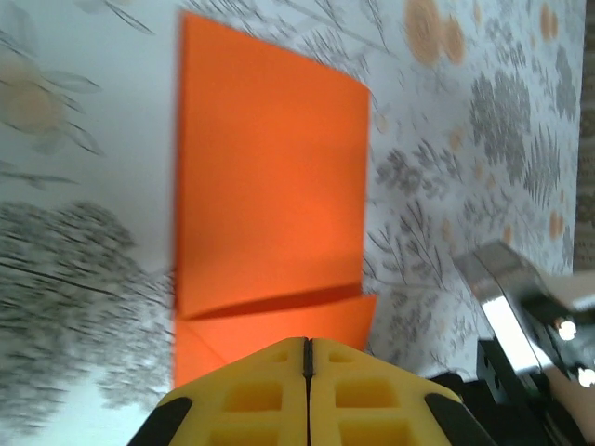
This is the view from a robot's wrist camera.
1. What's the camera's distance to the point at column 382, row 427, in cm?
5.7 centimetres
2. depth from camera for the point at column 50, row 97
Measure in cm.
9.2 centimetres
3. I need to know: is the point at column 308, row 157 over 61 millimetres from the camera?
yep
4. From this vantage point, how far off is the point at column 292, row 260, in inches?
5.9 inches
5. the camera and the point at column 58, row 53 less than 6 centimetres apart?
nope
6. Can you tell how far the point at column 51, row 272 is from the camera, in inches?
3.7 inches
